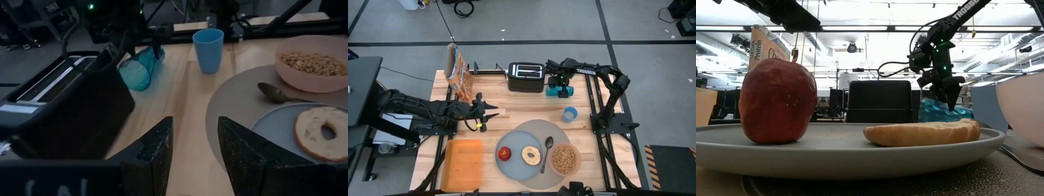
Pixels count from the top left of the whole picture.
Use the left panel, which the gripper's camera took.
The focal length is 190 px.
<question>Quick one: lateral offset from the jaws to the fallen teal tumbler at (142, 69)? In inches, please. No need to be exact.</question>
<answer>5 inches left</answer>
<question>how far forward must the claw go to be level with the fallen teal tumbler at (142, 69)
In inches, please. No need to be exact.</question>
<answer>15 inches</answer>
